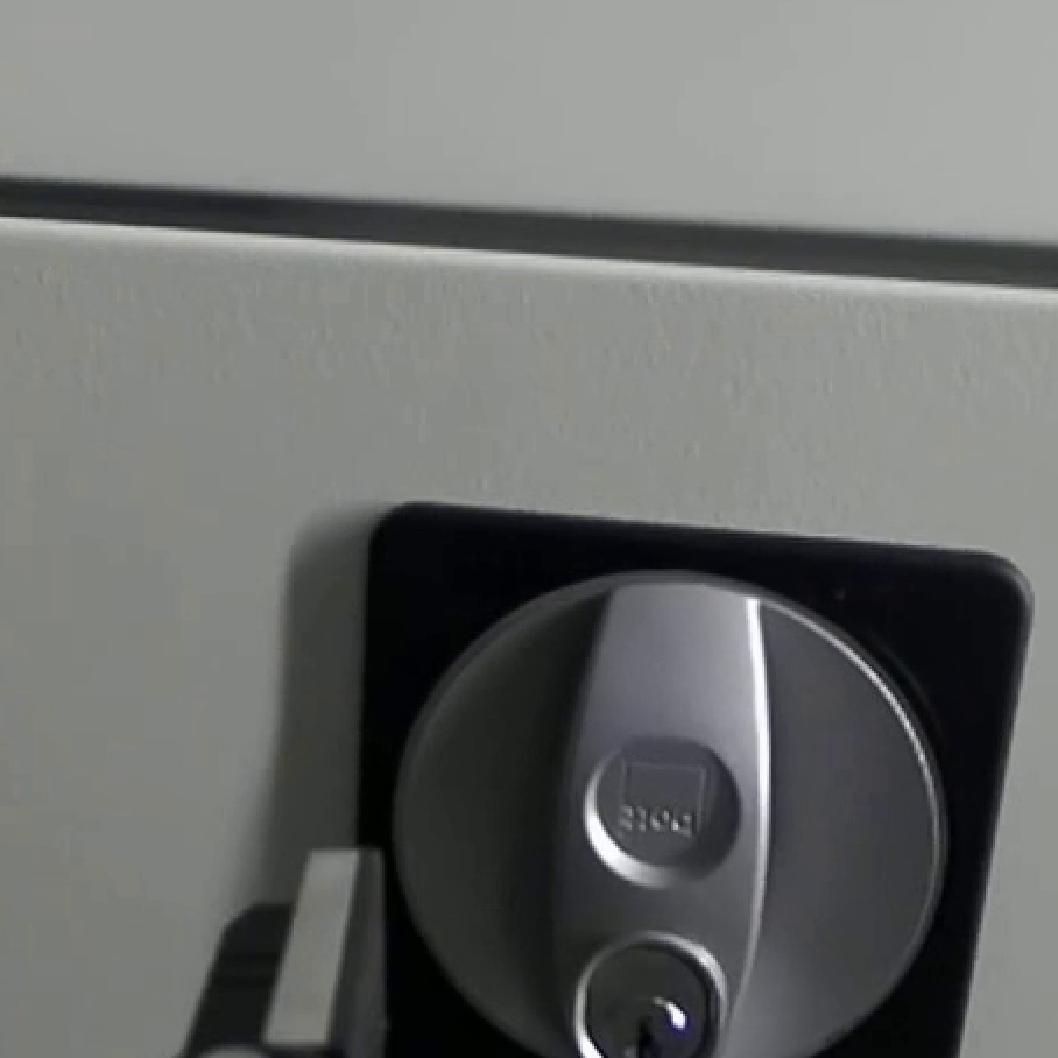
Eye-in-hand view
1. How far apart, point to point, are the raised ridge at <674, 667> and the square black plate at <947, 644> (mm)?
38mm
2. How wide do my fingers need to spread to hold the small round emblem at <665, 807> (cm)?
1.9cm
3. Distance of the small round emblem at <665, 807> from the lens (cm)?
21.9cm
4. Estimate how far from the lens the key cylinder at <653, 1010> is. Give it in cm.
22.3cm
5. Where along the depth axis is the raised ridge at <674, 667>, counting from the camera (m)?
0.218m
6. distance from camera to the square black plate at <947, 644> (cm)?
21.8cm
